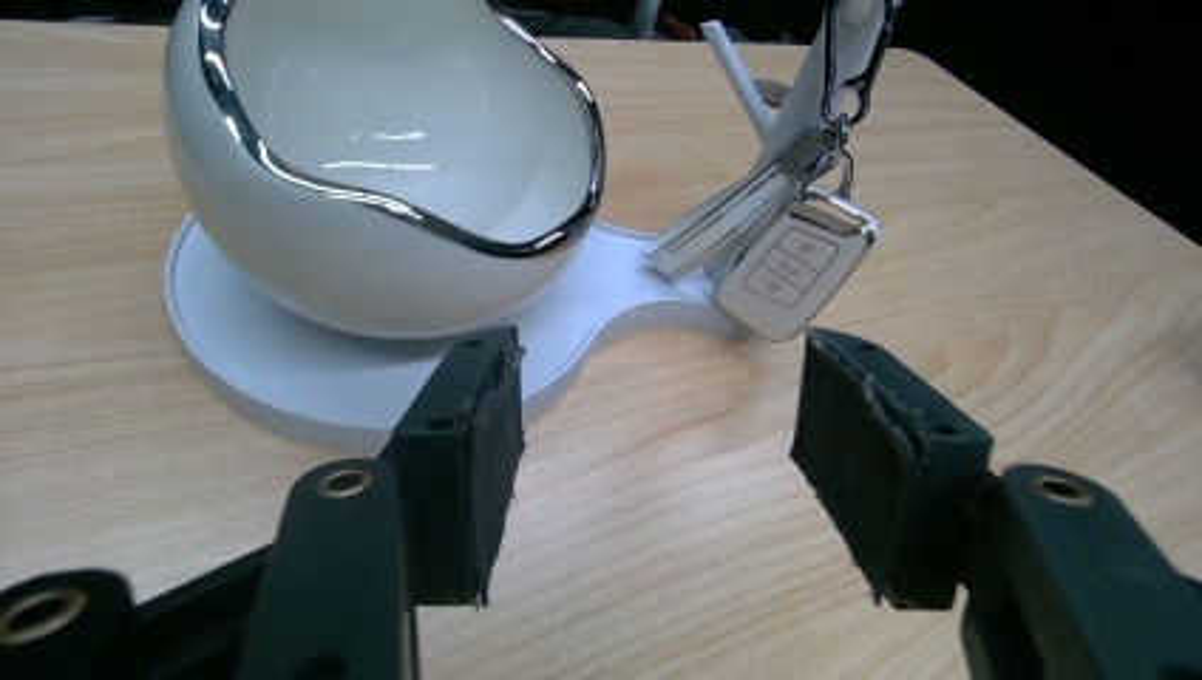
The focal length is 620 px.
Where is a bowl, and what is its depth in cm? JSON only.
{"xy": [386, 143], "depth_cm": 24.1}
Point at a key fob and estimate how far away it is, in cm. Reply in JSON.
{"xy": [798, 259], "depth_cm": 23.7}
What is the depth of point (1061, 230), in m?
0.43
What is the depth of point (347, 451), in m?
0.20
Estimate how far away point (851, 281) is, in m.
0.34
